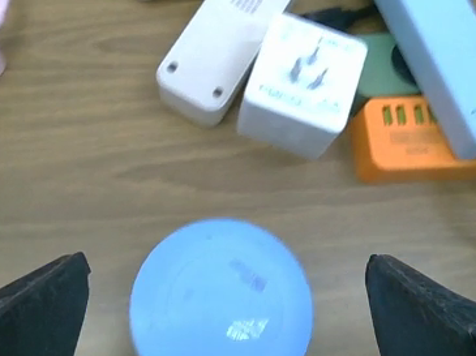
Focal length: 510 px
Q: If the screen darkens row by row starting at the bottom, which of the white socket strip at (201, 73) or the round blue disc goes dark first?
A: the round blue disc
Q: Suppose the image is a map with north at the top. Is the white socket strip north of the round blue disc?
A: yes
